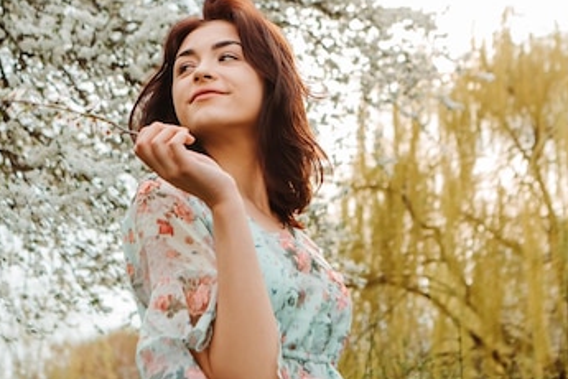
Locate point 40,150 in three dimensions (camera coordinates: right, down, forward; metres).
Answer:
(-1.03, -0.16, 4.48)

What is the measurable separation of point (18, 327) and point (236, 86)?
3889 millimetres

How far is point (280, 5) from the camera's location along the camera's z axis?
5.52 metres

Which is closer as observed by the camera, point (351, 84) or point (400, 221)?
point (351, 84)

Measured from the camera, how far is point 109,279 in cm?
504

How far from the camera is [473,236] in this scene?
10.3 meters

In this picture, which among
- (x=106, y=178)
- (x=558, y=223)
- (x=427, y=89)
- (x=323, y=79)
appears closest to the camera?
(x=106, y=178)

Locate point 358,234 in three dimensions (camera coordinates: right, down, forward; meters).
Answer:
(0.68, 0.41, 9.90)

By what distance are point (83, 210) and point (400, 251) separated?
601 cm

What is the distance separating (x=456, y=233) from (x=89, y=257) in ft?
19.1

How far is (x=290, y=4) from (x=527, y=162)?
17.8 feet

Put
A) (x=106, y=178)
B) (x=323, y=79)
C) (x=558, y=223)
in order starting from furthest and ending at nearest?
(x=558, y=223) > (x=323, y=79) > (x=106, y=178)

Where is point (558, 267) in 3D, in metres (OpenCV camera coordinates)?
(2.33, 0.66, 9.21)

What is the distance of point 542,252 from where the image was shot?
385 inches

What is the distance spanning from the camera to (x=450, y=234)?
10140 millimetres

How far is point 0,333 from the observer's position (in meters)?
5.32

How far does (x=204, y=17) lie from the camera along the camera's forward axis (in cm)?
184

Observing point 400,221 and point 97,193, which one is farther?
point 400,221

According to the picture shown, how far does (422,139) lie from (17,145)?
5.97 m

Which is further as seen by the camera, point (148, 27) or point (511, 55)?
point (511, 55)

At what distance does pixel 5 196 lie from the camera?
4523 millimetres

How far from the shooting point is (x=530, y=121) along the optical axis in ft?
35.3

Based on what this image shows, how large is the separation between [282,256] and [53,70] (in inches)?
128
